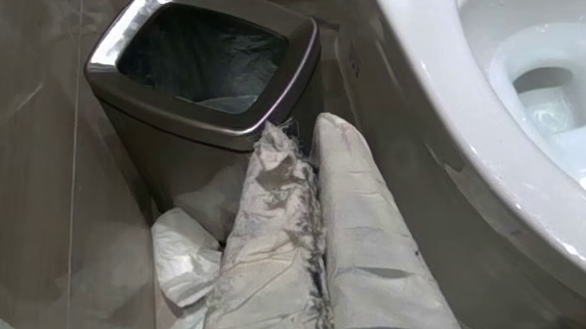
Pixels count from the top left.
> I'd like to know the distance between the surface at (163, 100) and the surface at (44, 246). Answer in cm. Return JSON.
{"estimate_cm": 19.6}
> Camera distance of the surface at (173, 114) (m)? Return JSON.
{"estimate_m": 0.619}
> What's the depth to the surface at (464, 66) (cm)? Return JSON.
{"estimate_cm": 46.9}
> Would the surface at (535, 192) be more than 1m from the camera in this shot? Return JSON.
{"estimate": false}
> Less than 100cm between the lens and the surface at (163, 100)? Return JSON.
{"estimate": true}
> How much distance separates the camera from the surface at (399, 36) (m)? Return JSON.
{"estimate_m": 0.489}
